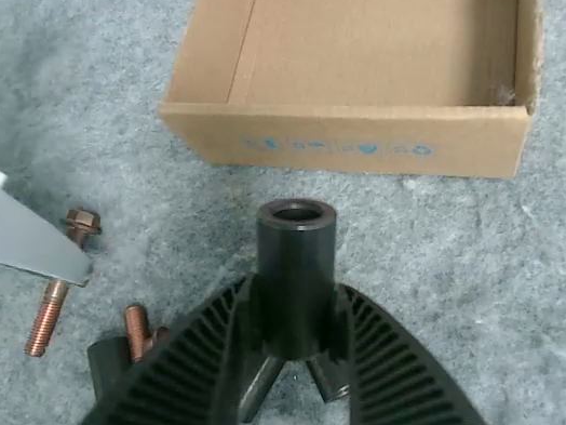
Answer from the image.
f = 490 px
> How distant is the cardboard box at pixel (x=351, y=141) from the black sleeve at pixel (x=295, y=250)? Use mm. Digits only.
95
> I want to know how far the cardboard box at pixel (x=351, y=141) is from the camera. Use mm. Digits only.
200
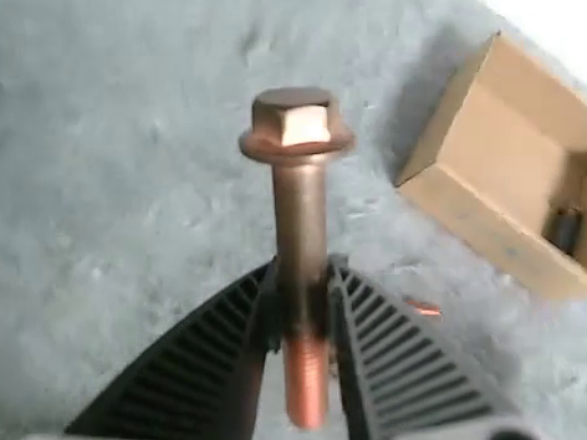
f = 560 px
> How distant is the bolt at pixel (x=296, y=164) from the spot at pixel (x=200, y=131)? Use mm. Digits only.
269
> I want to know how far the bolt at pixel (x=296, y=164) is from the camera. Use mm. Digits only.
104
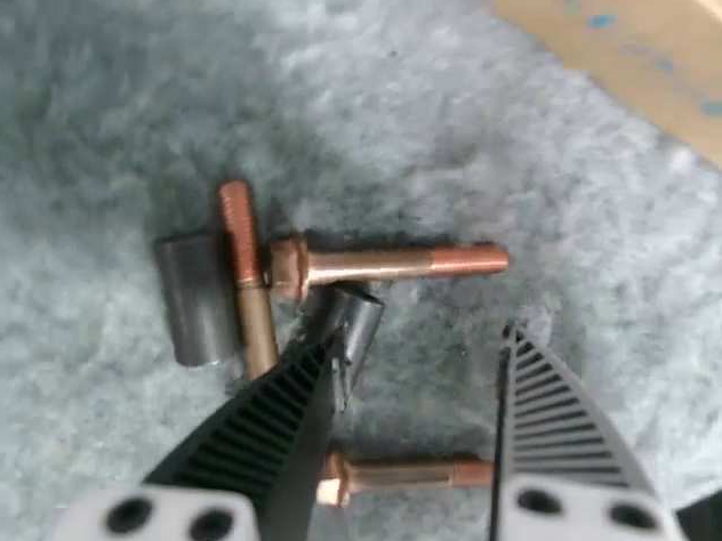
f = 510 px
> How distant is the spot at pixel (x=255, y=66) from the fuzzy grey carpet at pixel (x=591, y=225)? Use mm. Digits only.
118
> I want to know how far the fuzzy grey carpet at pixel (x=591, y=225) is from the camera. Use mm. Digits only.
173
